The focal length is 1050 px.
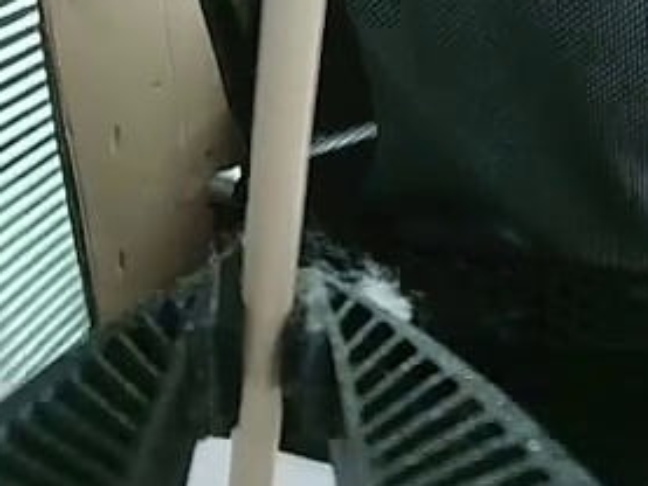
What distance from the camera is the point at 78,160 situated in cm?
103.9

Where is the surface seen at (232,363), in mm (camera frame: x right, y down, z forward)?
(-11, 15, 132)

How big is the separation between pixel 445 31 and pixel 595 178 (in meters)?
0.137

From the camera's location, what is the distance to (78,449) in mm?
100

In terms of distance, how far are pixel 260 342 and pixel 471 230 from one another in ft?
2.183

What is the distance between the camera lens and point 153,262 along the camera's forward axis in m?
1.195

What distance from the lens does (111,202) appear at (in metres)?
1.101

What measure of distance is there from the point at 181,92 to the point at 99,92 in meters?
0.139

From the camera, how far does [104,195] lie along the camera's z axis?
1.090 m

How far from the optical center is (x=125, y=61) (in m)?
1.068

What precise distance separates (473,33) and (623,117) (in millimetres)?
107

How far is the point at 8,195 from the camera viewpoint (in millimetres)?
1130

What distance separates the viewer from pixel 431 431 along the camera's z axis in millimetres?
103

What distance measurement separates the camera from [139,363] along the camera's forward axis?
0.371 feet

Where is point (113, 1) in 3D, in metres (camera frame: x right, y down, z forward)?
(-0.211, -0.242, 1.038)

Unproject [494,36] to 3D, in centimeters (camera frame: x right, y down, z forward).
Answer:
(10.8, -13.1, 65.8)
